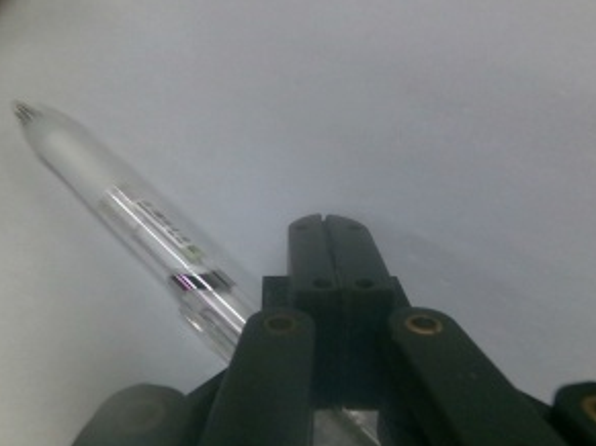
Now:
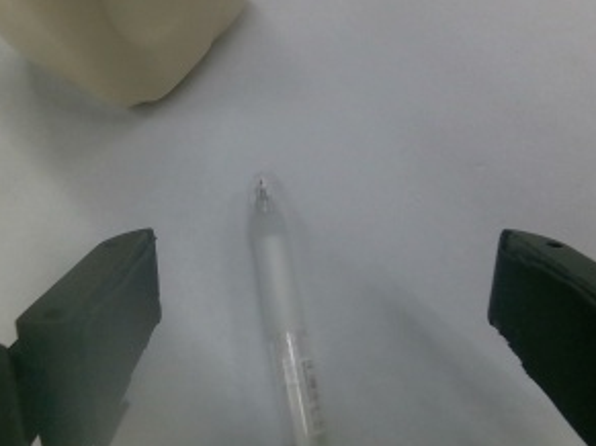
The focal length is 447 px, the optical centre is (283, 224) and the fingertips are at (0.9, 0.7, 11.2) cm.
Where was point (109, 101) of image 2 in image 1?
out of view
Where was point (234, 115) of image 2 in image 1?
[22, 48]
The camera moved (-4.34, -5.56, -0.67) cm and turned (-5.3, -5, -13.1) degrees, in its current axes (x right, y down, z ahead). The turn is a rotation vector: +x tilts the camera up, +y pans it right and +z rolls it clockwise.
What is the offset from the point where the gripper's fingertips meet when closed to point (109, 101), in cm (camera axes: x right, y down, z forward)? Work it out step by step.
Match in image 1: out of view, so can't triangulate
Depth ≈ 16.2 cm
Right of the camera = (x - centre x) * depth / focal length = (109 - 283) * 16.2 / 447 = -6.3 cm
Down from the camera = (y - centre y) * depth / focal length = (101 - 224) * 16.2 / 447 = -4.5 cm
Offset = (right, down, depth) - fingertips = (-6.3, -4.5, 16.2) - (0.9, 0.7, 11.2) = (-7.2, -5.2, 5.0) cm
Between the fingers? no
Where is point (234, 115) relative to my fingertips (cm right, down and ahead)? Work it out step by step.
Match in image 1: (22, 48)
Lens distortion: small
With the camera's turn undone = (22, 48) rotated by (5.3, 5, 13.1) degrees = (111, -44)
Parallax in y = -44 - 115 = -159 px
Pixels from centre = -44 - 224 = -268 px
Depth = (focal length * move down - pixels from centre * move ahead) / parallax = (447 * (-5.56) - (-268) * (-0.67)) / (-159) = (-2485.32 - 179.56) / (-159) = -2664.88 / (-159) = 16.8 cm
Right of the camera = (x - centre x) * depth / focal length = (234 - 283) * 16.8 / 447 = -1.8 cm
Down from the camera = (y - centre y) * depth / focal length = (115 - 224) * 16.8 / 447 = -4.1 cm
Offset = (right, down, depth) - fingertips = (-1.8, -4.1, 16.8) - (0.9, 0.7, 11.2) = (-2.7, -4.8, 5.6) cm
Between the fingers? no
